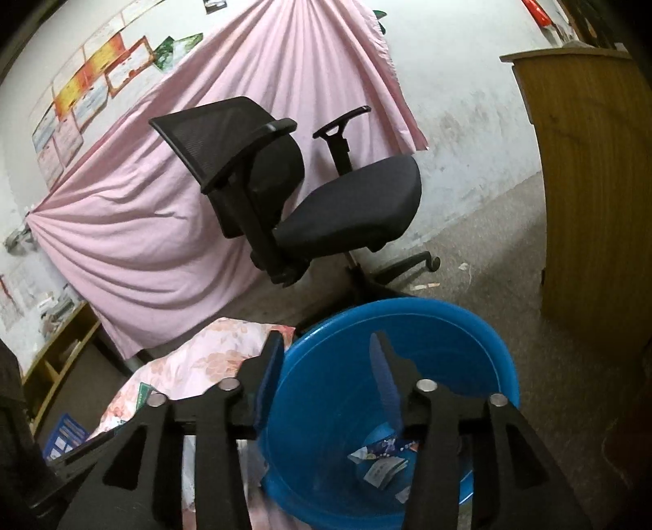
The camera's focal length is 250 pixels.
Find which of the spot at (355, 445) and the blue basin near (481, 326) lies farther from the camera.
spot at (355, 445)

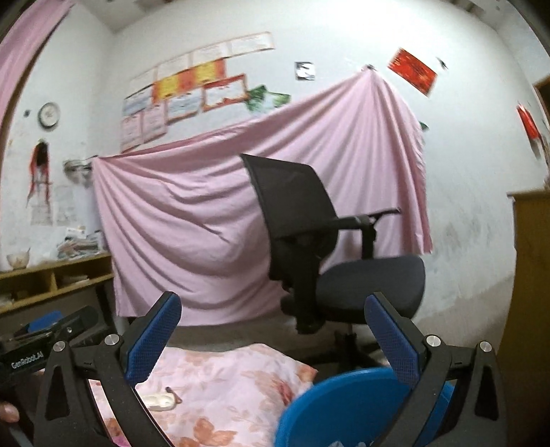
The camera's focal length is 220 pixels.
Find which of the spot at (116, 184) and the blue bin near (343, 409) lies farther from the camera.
spot at (116, 184)

